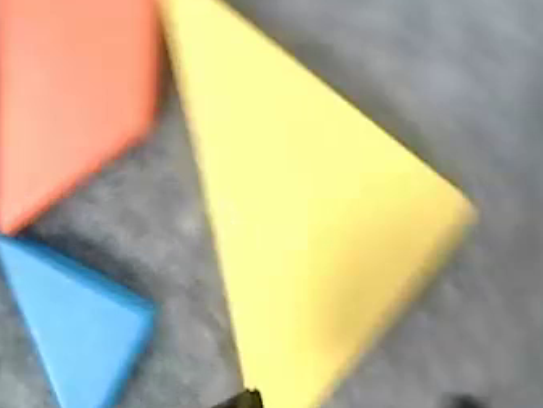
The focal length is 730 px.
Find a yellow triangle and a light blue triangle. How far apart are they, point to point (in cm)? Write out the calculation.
Yellow triangle: pixel (308, 223), depth ≈ 14.7 cm
Light blue triangle: pixel (84, 326), depth ≈ 14.6 cm
Gap in the image plane ≈ 4.9 cm
Depth gap = 14.7 - 14.6 = 0.1 cm
Total distance = √(gap in the image plane² + depth gap²) = √(4.9² + 0.1²) = 4.9 cm
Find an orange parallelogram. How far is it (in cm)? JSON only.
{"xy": [74, 60], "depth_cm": 13.1}
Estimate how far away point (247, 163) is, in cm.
14.3
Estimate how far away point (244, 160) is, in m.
0.143
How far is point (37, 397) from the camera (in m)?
0.160
